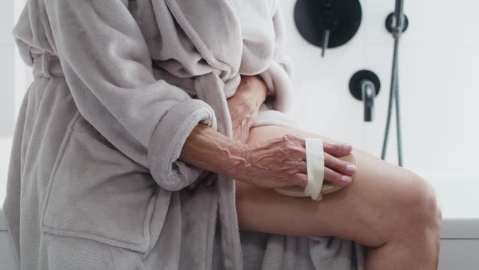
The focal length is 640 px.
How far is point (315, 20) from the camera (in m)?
1.582
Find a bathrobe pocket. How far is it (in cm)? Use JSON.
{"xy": [101, 194], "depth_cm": 92.8}
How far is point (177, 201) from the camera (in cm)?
98.0
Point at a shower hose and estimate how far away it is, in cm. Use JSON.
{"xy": [390, 109], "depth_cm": 153.3}
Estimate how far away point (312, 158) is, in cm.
92.9
